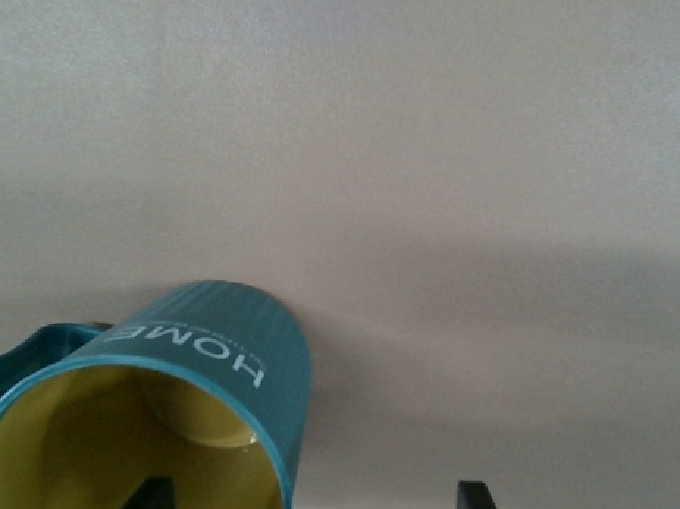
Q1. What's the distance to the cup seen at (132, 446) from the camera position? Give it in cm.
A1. 21.8 centimeters

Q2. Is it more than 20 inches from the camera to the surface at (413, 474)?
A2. no

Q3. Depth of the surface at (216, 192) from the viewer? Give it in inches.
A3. 8.8 inches

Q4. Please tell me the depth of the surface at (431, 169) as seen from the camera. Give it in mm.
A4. 218 millimeters

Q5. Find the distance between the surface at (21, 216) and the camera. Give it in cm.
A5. 22.9 centimeters

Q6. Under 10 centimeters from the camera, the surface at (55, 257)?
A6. no

